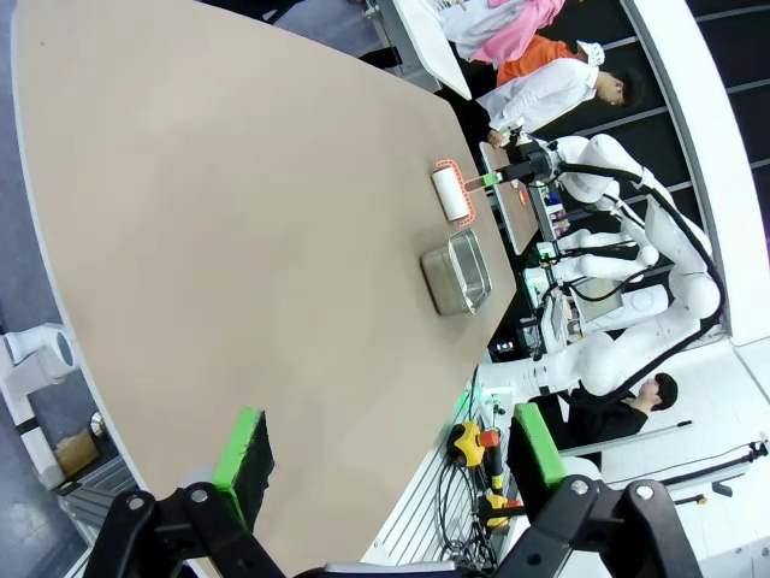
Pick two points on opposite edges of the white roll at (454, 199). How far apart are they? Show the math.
Real size ≈ 10.7 cm
Edges: (442, 168), (461, 218)
Size in the image = √((461 − 442)² + (218 − 168)²) = 53 px
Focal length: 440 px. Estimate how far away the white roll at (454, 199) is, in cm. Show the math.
Distance = focal length × real size ÷ size in the image = 440 × 10.7 ÷ 53 = 88.8 cm
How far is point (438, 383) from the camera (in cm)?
62.8
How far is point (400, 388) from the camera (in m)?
0.532
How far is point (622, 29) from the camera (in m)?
3.669
